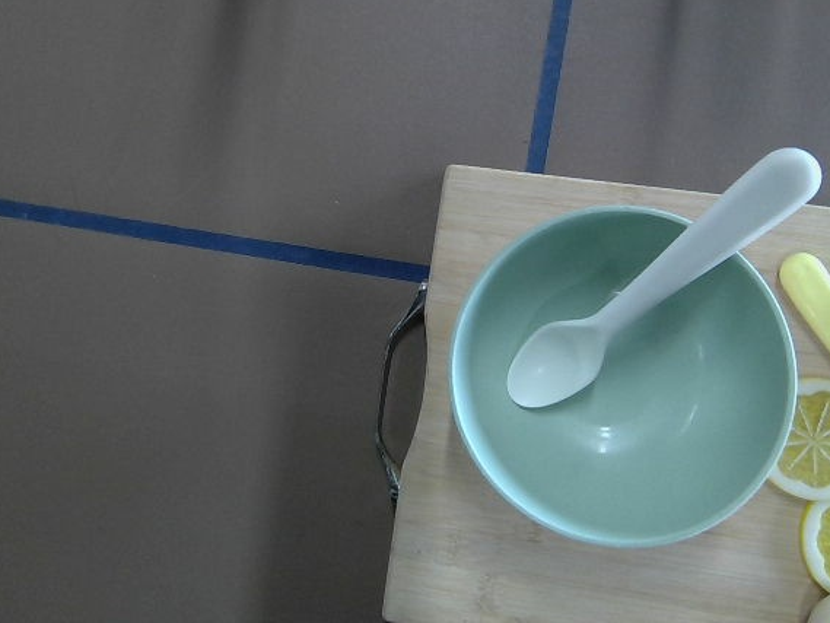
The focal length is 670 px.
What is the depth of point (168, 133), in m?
0.388
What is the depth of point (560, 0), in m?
0.370
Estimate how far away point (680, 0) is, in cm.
36.3
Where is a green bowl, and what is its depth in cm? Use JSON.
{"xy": [648, 455], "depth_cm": 30.4}
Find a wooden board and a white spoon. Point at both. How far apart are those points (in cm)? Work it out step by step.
Wooden board: at (470, 560), depth ≈ 34.3 cm
White spoon: at (557, 361), depth ≈ 31.1 cm
Difference across the image ≈ 11.3 cm
Depth difference = 34.3 - 31.1 = 3.2 cm
Total distance = sqrt(difference across the image^2 + depth difference^2) = sqrt(11.3^2 + 3.2^2) = 11.7 cm
